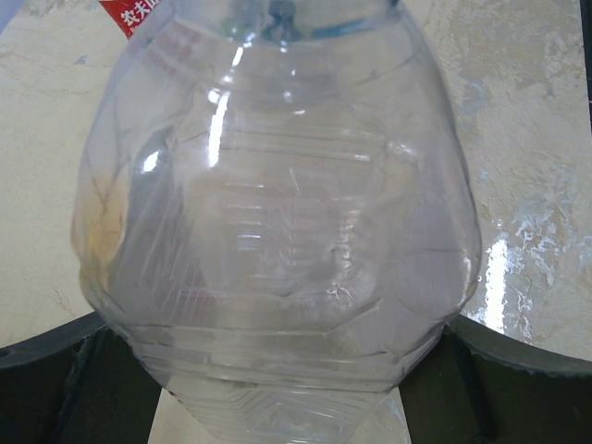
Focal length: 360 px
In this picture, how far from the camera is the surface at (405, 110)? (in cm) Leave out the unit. 30.6
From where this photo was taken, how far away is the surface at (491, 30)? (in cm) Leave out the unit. 31.6
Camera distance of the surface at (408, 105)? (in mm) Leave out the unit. 307
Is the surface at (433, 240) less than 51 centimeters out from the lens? yes
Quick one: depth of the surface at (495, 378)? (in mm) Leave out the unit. 67
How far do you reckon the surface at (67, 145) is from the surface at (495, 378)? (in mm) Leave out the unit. 436
